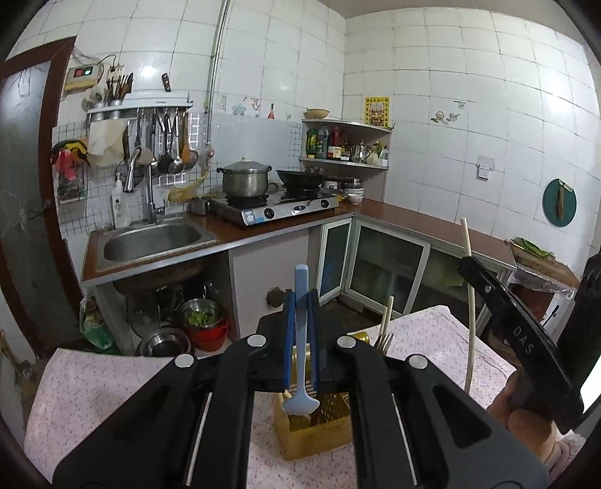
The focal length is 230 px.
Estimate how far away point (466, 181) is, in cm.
137.2
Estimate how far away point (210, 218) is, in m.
1.167
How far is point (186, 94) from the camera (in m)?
1.006
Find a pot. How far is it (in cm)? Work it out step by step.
Pixel: (247, 177)
Edge pixels: (223, 177), (268, 177)
Size in pixels = 268 - 223 = 45 px
True size ~ 22.8 cm
Distance = focal length * true size / size in pixels = 230 * 22.8 / 45 = 116.5 cm
